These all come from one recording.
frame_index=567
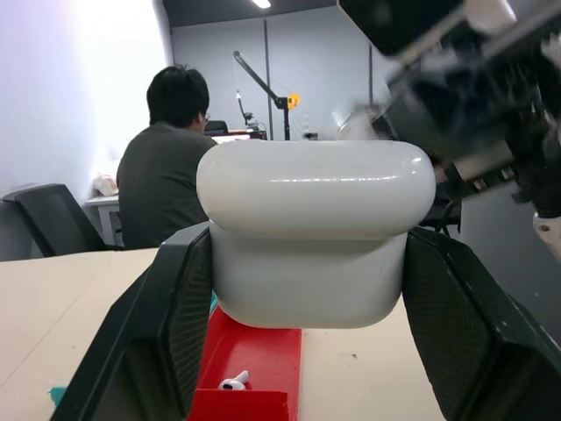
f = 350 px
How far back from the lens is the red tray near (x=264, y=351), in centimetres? 34.2
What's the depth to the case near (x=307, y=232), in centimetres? 7.7
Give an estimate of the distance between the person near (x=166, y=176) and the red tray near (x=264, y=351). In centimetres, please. 66.3
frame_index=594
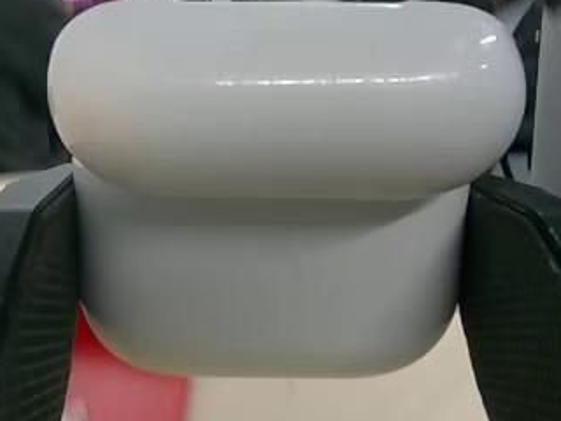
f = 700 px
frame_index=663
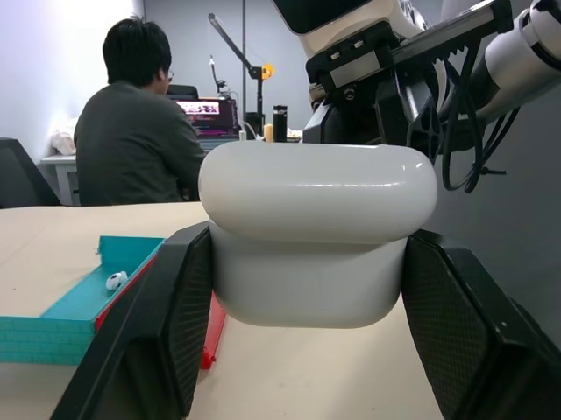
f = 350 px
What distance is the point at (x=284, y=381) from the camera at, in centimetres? 27.0
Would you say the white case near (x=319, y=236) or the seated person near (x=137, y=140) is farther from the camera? seated person
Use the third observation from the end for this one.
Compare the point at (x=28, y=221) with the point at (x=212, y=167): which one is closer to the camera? point at (x=212, y=167)
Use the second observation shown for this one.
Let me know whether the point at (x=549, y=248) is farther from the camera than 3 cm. yes
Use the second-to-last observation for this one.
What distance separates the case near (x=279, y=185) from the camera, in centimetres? 7.9
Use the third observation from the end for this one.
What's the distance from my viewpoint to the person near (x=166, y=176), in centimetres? 89.8
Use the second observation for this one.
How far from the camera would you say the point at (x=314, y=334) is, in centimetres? 9.0
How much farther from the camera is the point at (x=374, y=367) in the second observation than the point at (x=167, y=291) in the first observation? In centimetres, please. 2.8
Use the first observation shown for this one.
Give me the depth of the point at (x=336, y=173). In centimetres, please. 7.5
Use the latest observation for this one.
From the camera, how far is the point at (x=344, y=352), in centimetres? 30.5
